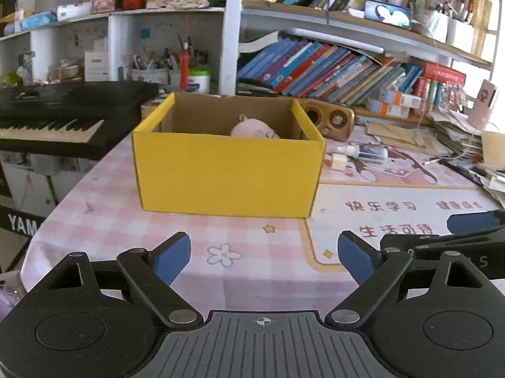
Operator: Is the cardboard box @ (190, 168) wider than a width of 0.4 meters? True or false?
Robot: false
Operator: right or left: to end up in the horizontal centre of the frame, which way does the keyboard stand @ (30, 223) move?
Robot: right
Operator: With respect to the camera, is the cardboard box @ (190, 168) moved farther or closer when it's brought to the black keyboard @ (81, 119)?
Robot: farther
Operator: Picture the camera frozen in place: which way must the black keyboard @ (81, 119) move to reach the horizontal centre of the image?
Robot: right
Operator: With respect to the cardboard box @ (190, 168), is the black keyboard @ (81, 119) on the right or the left as seen in the photo?
Robot: left
Operator: hey, quick one: if someone slid the cardboard box @ (190, 168) over to the keyboard stand @ (30, 223), would it be getting closer to the camera or farther from it?
Robot: farther
